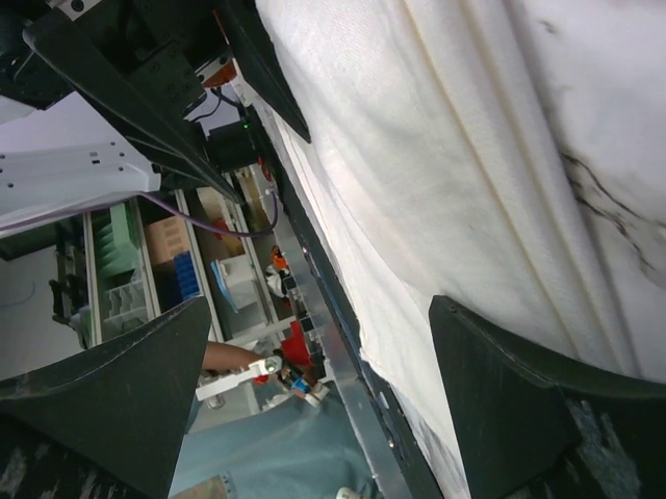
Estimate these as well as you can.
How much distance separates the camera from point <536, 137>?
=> Around 7.8 cm.
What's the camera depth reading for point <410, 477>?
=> It's about 37.5 cm away.
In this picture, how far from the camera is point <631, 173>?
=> 6.2 cm, roughly.
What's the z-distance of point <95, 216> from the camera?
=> It's about 278.6 cm away.
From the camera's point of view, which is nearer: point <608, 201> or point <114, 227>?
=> Point <608, 201> is in front.
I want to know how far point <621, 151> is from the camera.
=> About 6.2 cm.
